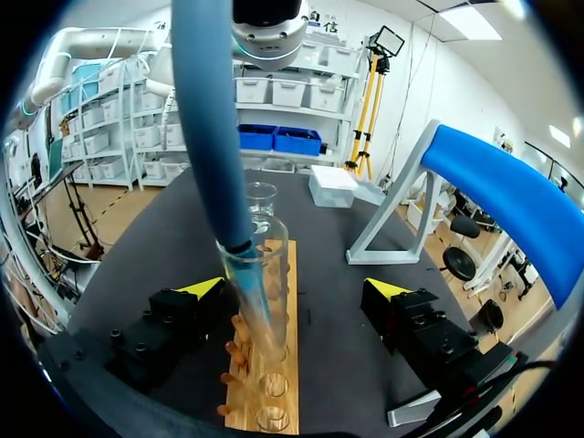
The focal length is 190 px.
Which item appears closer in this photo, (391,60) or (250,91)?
(250,91)

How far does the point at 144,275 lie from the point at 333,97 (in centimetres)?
168.6

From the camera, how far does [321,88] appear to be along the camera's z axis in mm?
1339

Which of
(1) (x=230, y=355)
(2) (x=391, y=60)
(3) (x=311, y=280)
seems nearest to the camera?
(1) (x=230, y=355)

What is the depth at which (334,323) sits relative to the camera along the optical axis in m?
0.230

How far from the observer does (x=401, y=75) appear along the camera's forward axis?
1667 millimetres

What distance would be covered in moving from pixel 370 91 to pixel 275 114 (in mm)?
1101

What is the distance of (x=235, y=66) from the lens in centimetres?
131.0

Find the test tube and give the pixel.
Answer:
(275, 273)

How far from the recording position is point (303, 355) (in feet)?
0.612

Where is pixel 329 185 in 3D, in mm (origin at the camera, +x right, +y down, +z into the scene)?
(82, -67, 458)

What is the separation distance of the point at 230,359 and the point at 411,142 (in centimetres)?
285.3

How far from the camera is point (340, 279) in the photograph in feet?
0.981

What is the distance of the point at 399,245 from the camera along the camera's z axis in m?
0.392

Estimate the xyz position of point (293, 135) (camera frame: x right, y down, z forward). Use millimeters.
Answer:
(-27, -836, 1954)

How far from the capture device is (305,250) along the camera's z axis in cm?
34.9

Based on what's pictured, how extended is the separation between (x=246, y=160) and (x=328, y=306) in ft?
6.621

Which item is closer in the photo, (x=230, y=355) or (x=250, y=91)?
(x=230, y=355)
